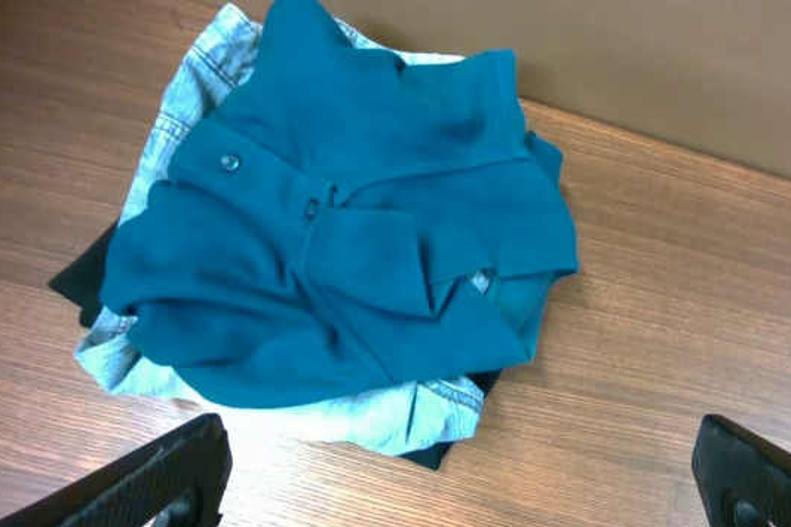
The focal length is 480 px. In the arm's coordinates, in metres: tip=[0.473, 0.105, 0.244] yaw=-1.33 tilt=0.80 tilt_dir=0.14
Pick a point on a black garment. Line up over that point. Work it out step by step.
Black garment: pixel (76, 282)
Where the gripper would land: (426, 440)
Error right in the image ≈ -0.249 m
Error up in the image ≈ 0.101 m
Image right, in the arm's axes = (cos(yaw), sin(yaw)) = (cos(-1.33), sin(-1.33)) = (0.238, -0.971)
Image up, in the arm's axes = (-sin(yaw), cos(yaw)) = (0.971, 0.238)
Move = error right * image right + error up * image up = -0.249 * (0.238, -0.971) + 0.101 * (0.971, 0.238) = (0.039, 0.266) m
Target = tip + move = (0.473, 0.105) + (0.039, 0.266) = (0.512, 0.371) m
Length of the move = sqrt(0.039^2 + 0.266^2) = 0.269 m
Lined up to begin with (within 0.02 m)? 0.269 >= 0.02, so no
